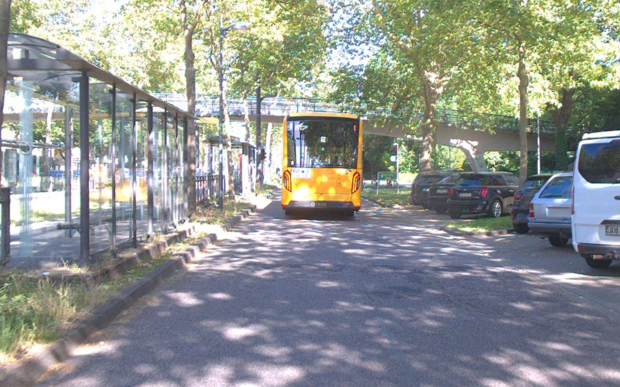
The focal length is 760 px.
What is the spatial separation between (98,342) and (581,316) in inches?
199

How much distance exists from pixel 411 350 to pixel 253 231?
518 inches

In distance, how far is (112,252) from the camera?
11.7m

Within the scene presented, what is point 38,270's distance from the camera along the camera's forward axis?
9430mm

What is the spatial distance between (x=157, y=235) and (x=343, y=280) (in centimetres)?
436

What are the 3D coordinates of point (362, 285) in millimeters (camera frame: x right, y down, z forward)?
(718, 1198, 10451)

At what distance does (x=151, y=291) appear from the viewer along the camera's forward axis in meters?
9.60

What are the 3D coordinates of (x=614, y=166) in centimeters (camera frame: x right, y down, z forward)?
(493, -42, 1220)

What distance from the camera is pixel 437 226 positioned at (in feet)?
71.5

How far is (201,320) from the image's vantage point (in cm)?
803

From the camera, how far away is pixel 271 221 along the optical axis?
23585 millimetres

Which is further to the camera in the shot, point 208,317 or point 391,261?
point 391,261

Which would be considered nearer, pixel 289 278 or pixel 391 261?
pixel 289 278

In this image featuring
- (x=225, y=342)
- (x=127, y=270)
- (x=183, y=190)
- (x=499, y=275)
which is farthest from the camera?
(x=183, y=190)

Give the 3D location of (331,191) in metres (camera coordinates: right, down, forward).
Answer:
(0.65, -0.06, 23.48)

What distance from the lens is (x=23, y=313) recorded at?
21.1 ft

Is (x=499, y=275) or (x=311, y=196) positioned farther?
(x=311, y=196)

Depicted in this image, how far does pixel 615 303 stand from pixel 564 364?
3135 mm

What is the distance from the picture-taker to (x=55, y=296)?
771 centimetres

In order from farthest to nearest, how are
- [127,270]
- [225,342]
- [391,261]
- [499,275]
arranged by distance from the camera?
[391,261], [499,275], [127,270], [225,342]

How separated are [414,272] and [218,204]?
1853 centimetres

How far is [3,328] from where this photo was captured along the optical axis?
5.92 metres

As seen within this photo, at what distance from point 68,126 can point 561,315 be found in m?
8.93
